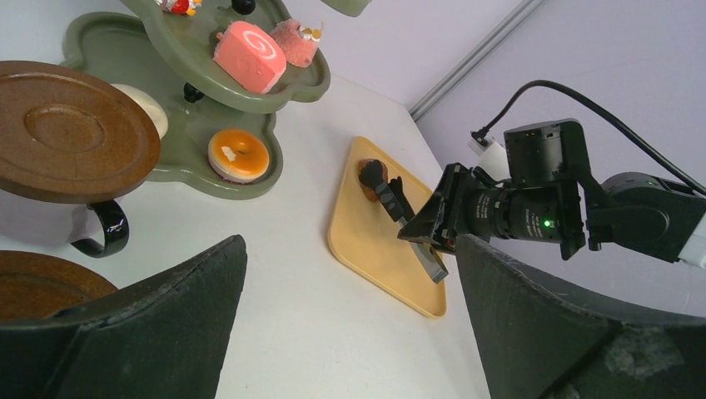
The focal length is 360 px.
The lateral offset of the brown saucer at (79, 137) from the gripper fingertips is 0.179 m left.
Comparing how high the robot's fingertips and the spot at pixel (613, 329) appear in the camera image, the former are higher.
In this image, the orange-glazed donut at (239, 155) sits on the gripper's left.
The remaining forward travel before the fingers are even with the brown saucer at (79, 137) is 0.099 m.
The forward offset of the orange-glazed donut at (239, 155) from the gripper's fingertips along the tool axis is 0.218 m.
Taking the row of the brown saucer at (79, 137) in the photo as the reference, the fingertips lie below it.
